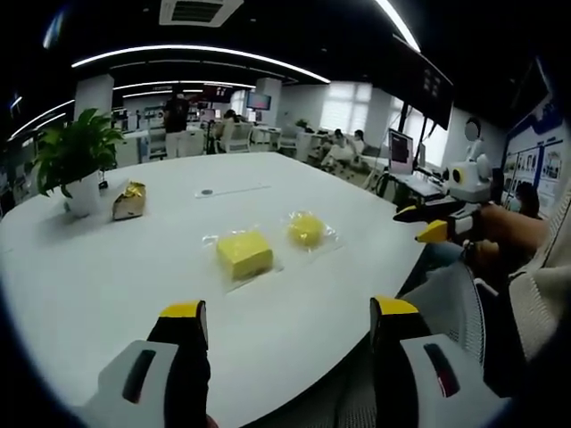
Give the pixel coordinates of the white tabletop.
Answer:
[107,267]

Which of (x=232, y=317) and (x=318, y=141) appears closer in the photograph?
(x=232, y=317)

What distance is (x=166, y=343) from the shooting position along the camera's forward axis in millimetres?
55

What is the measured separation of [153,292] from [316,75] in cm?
600.2

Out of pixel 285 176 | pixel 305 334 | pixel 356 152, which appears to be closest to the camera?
pixel 305 334

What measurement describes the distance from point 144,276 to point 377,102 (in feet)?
18.111

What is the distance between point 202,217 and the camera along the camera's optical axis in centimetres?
47.1

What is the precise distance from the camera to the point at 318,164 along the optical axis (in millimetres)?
4434

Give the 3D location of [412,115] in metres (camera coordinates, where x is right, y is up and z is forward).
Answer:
(3.054, 2.444, 3.470)

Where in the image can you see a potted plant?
(73, 165)

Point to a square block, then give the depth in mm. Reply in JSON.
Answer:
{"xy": [244, 255], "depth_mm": 316}

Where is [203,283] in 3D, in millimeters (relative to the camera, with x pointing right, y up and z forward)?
(-149, -120, 291)

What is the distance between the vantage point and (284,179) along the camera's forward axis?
32.84 inches

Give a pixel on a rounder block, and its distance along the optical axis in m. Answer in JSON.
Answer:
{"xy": [306, 230], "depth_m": 0.426}

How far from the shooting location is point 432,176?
4.541ft

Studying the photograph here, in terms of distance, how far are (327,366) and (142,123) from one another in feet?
19.035

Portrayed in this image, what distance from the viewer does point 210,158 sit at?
102.1 cm

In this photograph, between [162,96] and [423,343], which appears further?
[162,96]

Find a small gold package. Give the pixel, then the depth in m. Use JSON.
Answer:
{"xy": [129, 201], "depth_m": 0.380}

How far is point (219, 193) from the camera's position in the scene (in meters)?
0.614

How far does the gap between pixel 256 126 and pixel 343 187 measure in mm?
3392

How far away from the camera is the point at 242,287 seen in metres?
0.301
